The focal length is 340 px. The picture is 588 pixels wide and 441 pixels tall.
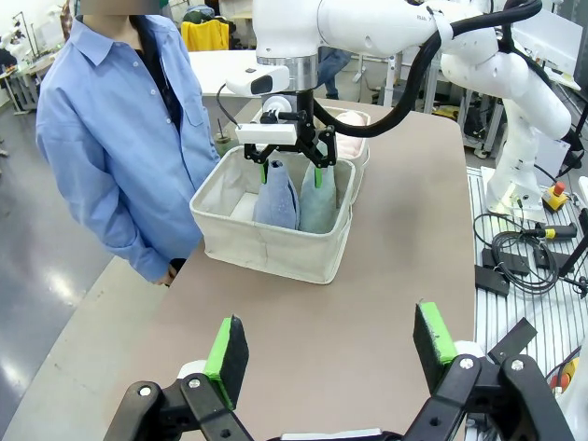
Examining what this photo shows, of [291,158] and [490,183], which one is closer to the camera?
[291,158]

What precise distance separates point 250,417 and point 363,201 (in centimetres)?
53.8

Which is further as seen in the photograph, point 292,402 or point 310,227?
point 310,227

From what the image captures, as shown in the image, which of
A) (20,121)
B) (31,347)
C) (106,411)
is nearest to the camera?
(106,411)

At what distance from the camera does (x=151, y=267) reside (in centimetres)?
86.6

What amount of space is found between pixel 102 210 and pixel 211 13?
467.2 cm

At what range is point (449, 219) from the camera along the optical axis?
0.74 m

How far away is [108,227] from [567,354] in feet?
3.90

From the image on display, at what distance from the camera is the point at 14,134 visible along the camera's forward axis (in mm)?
3357

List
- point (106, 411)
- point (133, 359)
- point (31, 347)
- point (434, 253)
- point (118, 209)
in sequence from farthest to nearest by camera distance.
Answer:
1. point (31, 347)
2. point (118, 209)
3. point (434, 253)
4. point (133, 359)
5. point (106, 411)

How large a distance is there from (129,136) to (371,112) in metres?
0.79

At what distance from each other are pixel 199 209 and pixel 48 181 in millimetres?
2777

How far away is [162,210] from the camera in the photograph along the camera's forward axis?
2.484 ft

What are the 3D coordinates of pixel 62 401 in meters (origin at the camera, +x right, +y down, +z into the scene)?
(-1.133, 0.882, 1.200)

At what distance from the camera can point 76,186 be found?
620 mm

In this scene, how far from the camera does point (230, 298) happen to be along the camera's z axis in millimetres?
627

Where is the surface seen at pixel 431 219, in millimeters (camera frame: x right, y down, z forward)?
(322, -3, 747)

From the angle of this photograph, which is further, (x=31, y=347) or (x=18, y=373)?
(x=31, y=347)

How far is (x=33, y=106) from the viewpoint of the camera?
3.73m

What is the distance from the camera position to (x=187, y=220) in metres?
0.81

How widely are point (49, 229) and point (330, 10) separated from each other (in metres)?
2.52

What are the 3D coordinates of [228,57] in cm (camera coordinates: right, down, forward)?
(-35.4, -88.0, 165.5)

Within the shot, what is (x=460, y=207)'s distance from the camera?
2.536 feet
